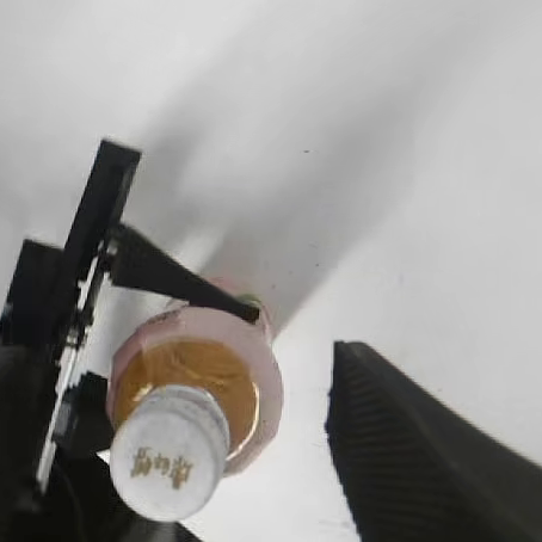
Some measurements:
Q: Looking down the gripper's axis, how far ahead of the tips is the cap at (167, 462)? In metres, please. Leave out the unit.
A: 0.016
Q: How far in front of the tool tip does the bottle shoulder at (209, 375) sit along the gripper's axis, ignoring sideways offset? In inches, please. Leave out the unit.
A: 2.2
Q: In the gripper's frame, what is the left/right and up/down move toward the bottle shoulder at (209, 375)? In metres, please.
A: 0.010 right; 0.037 down
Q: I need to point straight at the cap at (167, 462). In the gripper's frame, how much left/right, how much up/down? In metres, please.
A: 0.004 left; 0.035 down
